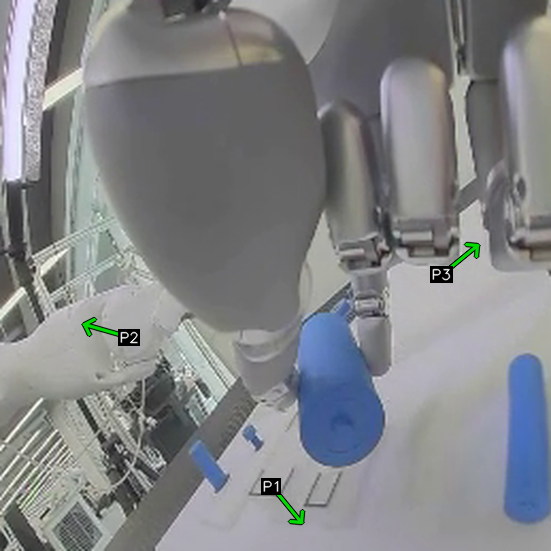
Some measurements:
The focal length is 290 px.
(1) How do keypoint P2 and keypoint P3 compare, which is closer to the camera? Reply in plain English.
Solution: The closer one is keypoint P3.
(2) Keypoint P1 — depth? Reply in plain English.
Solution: It's about 13.8 centimetres away.
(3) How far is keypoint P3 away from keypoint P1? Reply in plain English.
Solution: Straight line: 23.1 centimetres.
